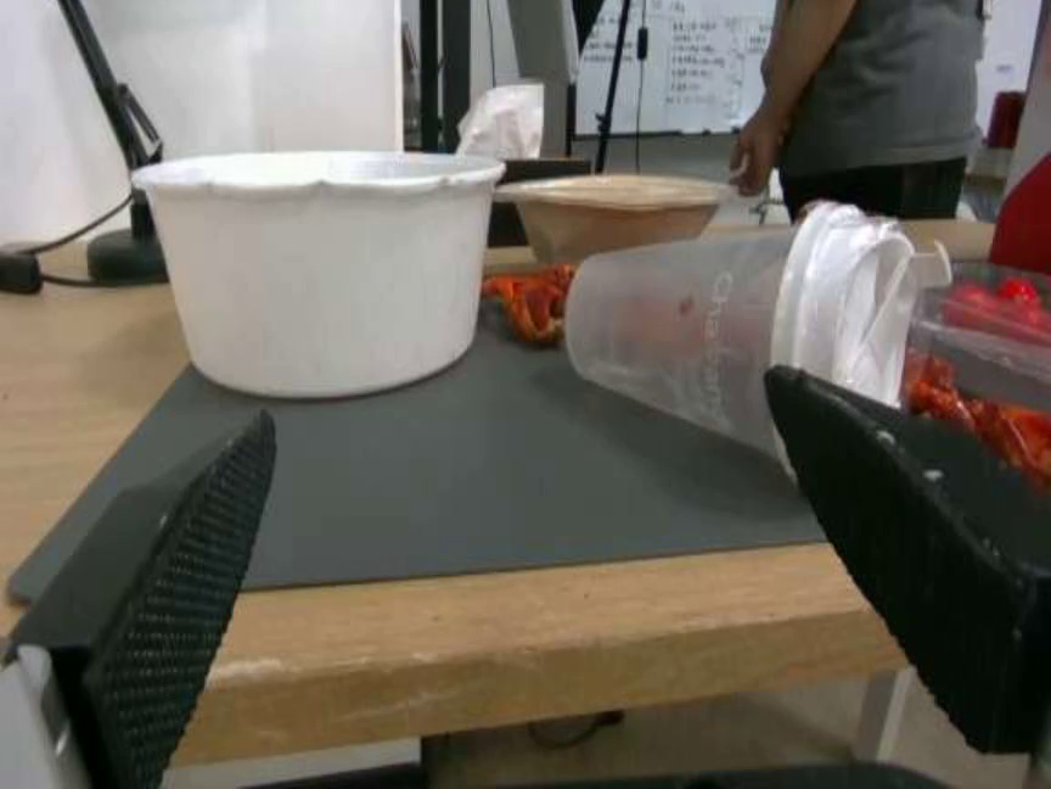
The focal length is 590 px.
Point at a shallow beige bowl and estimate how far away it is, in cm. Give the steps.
Position in the image: (574, 218)
Edges: (523, 223), (718, 206)
Size in pixels = sqrt((718 - 523)^2 + (223 - 206)^2) = 196 px
Physical size ≈ 16.1 cm
Depth = focal length * physical size / size in pixels = 590 * 16.1 / 196 = 48.5 cm
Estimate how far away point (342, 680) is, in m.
0.175
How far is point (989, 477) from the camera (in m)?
0.080
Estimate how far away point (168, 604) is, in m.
0.082
